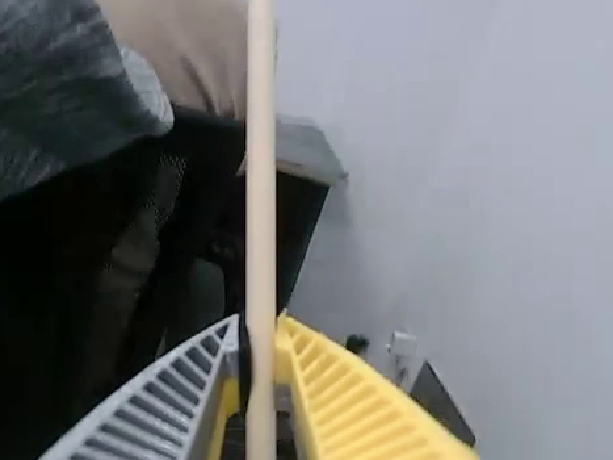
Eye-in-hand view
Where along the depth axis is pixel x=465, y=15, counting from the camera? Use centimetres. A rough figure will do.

139 cm.

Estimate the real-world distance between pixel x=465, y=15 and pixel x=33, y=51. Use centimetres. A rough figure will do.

131 cm.

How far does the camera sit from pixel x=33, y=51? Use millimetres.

247 mm.

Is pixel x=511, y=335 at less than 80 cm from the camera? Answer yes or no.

No.

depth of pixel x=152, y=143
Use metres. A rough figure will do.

0.41 m.

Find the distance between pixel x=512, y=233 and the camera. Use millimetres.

1155 mm.

